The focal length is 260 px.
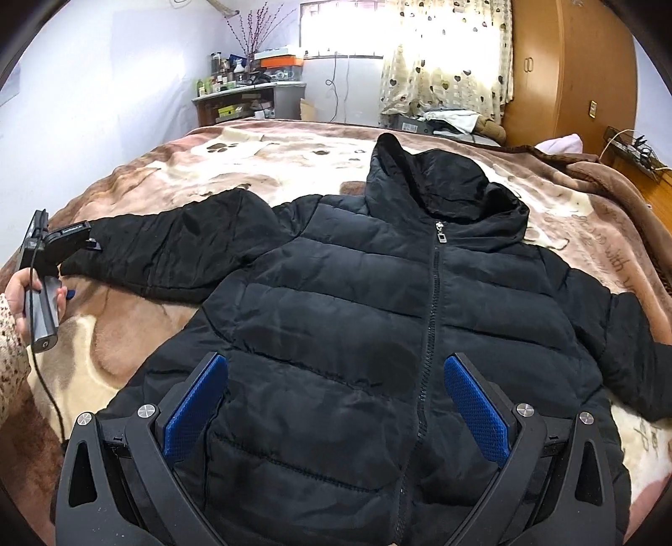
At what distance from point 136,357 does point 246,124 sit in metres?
1.088

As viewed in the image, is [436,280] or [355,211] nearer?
[436,280]

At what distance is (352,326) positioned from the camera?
0.215 meters

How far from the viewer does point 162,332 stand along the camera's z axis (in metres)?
0.243

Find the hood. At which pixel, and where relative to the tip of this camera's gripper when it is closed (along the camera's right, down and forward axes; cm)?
[424,185], offset (16.3, -21.3, 30.2)

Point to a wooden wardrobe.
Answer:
(567, 76)

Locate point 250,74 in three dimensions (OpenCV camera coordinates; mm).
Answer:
(-628, -1544, 1384)

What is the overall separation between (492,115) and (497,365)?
185.5 cm

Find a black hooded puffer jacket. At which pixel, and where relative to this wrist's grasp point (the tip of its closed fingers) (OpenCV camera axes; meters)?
(357,315), offset (0.019, -0.008, 0.095)

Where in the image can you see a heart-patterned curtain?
(445, 63)

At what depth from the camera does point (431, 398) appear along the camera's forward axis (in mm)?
176

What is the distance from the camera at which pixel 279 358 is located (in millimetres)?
195

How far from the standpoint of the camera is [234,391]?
166 millimetres

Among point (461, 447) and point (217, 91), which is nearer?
point (461, 447)

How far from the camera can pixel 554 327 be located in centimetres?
20.6

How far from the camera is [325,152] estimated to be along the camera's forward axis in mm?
694

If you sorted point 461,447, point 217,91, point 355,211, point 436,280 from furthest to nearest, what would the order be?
point 217,91 > point 355,211 > point 436,280 > point 461,447

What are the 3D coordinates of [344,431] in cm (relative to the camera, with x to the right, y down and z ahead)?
(0.6, 9.9, 15.2)

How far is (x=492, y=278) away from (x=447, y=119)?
152.2 centimetres

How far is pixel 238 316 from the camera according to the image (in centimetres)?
22.9

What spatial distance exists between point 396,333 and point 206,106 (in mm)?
2122
